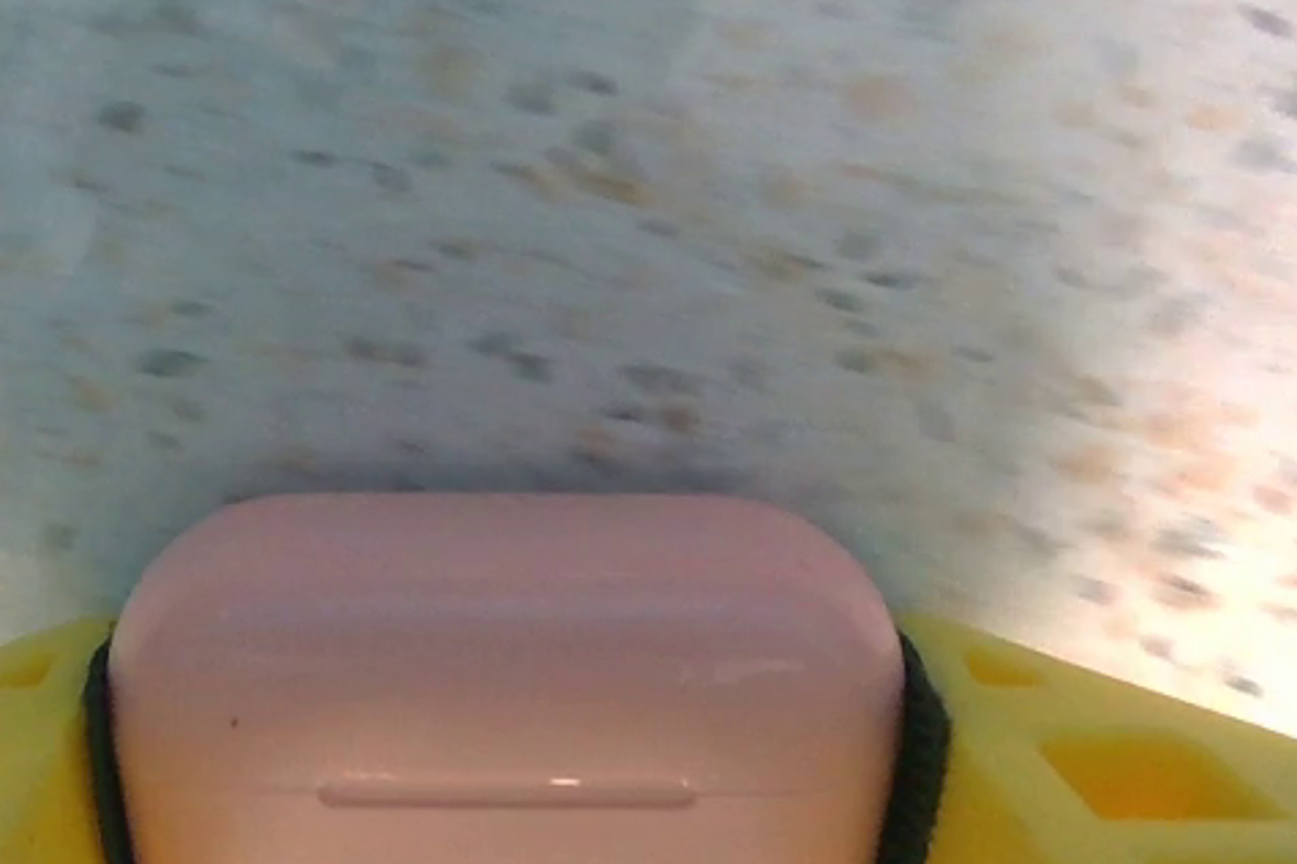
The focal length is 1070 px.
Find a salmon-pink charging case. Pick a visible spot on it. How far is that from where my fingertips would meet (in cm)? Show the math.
Where the fingertips would meet: at (510, 682), depth: about 9.3 cm
Salmon-pink charging case: at (410, 710), depth: about 7.0 cm
Forward = object depth - fingertip depth = 7.0 - 9.3 = -2.3 cm
Right of the fingertips: about -0.7 cm
Down from the fingertips: about -0.7 cm
Straight-line distance = sqrt(forward^2 + right^2 + down^2) = sqrt((-2.3)^2 + (-0.7)^2 + (-0.7)^2) = 2.5 cm
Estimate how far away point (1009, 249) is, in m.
0.082
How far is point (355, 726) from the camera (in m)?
0.071
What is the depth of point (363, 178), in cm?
8.0
